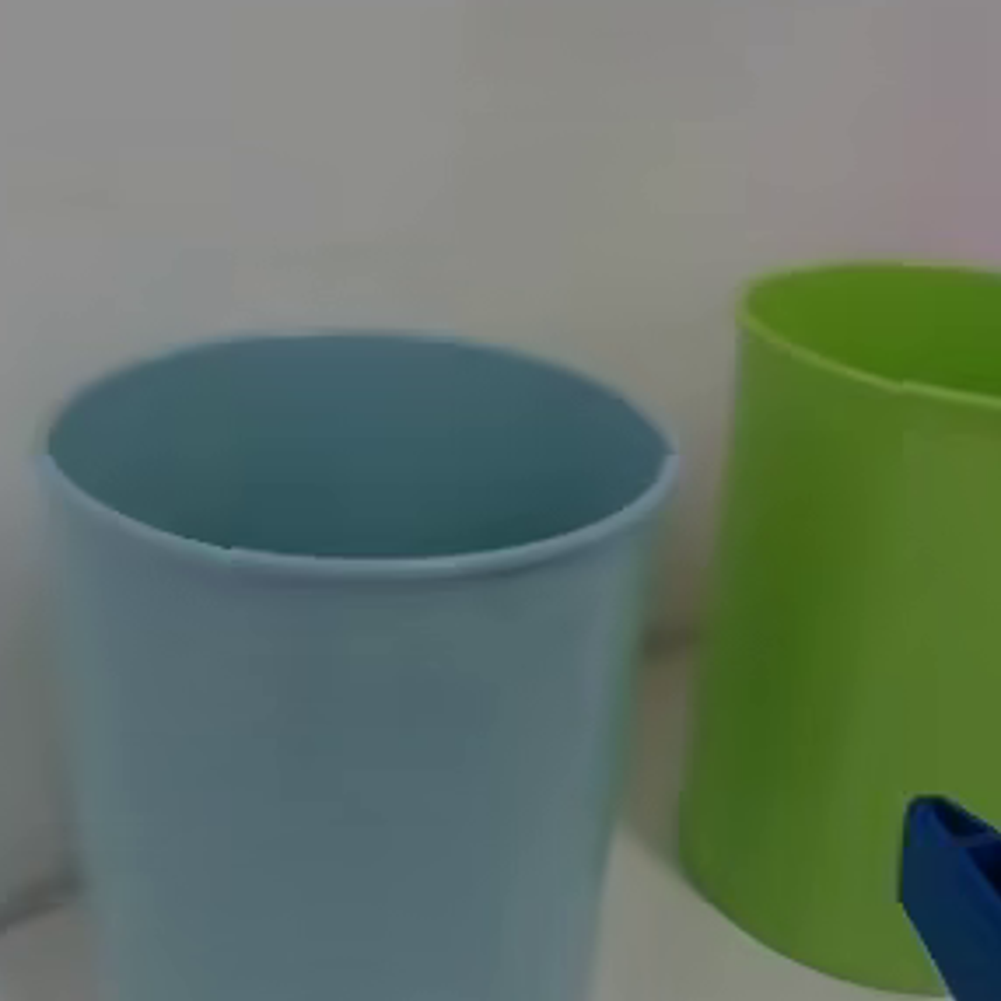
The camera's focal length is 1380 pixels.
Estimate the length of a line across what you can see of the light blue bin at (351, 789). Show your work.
Real span ~ 13.9 cm
Opposite edges: (75, 801), (610, 801)
Span in pixels = 610 - 75 = 535 px
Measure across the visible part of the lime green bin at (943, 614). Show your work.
Real span ~ 26.4 cm
Opposite edges: (911, 995), (1000, 273)
Span in pixels = sqrt((1000 - 911)**2 + (995 - 273)**2) = 727 px
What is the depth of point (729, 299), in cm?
59.9
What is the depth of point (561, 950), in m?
0.369
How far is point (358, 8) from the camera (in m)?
0.451
